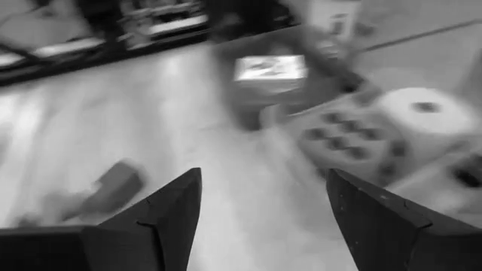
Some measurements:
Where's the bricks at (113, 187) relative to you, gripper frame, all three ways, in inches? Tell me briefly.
Move the gripper 5.9 inches to the left, 3.4 inches down and 5.1 inches forward.
